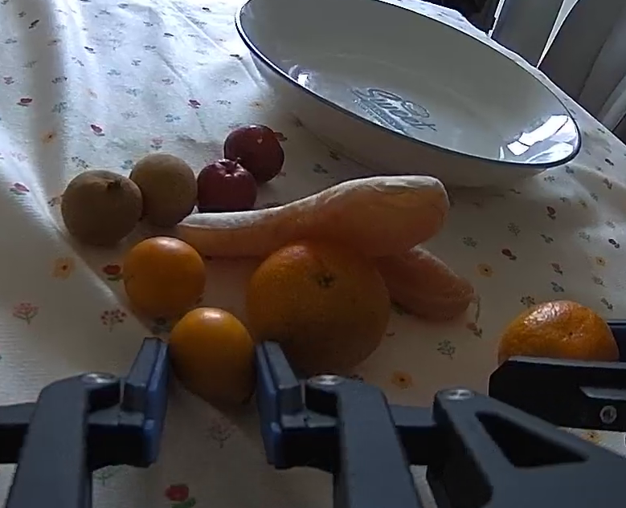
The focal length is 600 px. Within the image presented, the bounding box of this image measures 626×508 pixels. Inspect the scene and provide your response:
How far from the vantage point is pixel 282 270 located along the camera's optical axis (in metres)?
0.17

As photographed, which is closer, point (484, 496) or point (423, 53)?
point (484, 496)

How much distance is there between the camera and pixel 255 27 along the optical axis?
31.2cm

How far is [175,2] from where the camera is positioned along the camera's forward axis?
1.299 ft

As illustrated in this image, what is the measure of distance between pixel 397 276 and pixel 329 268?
47 millimetres

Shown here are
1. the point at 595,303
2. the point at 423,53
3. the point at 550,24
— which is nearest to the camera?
the point at 595,303

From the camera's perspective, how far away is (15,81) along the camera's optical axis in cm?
26.4

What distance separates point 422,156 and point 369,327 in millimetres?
105

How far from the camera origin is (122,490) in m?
0.14

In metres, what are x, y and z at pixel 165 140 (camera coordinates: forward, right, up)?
(0.256, -0.065, 0.051)

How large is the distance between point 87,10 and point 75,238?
229 mm

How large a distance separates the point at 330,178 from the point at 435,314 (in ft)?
0.29

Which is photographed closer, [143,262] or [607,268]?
[143,262]

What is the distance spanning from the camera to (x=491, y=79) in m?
0.38

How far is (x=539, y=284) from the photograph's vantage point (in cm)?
26.0

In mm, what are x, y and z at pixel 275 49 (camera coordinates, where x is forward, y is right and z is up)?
(327, -20, 116)

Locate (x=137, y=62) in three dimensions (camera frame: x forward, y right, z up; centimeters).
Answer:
(31.0, -9.6, 10.7)

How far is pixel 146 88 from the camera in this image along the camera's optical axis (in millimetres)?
290

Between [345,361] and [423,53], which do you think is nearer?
[345,361]

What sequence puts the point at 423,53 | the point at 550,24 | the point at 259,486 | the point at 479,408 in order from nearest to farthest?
the point at 479,408 < the point at 259,486 < the point at 423,53 < the point at 550,24

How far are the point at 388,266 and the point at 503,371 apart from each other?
61 millimetres

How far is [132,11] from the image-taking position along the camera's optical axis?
362mm

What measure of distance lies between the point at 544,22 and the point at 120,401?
4.608 feet
